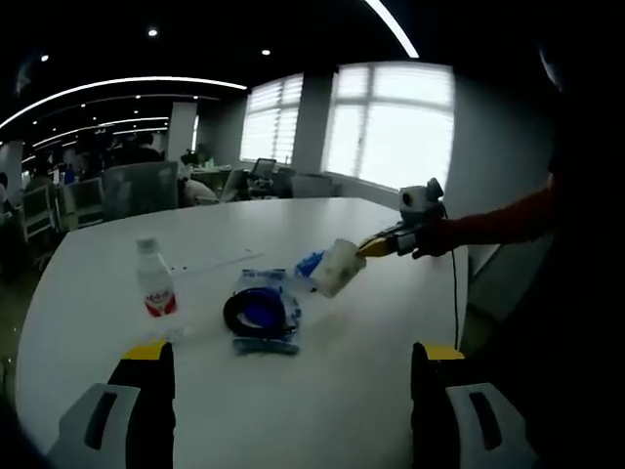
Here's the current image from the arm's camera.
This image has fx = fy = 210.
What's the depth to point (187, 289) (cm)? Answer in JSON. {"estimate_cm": 40}
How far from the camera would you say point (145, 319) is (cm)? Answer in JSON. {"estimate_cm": 29}
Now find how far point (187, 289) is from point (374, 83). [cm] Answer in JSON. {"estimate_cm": 313}
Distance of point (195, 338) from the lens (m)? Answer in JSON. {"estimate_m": 0.29}
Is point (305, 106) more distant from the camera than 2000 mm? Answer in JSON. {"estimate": true}
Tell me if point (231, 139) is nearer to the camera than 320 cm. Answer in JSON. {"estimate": false}
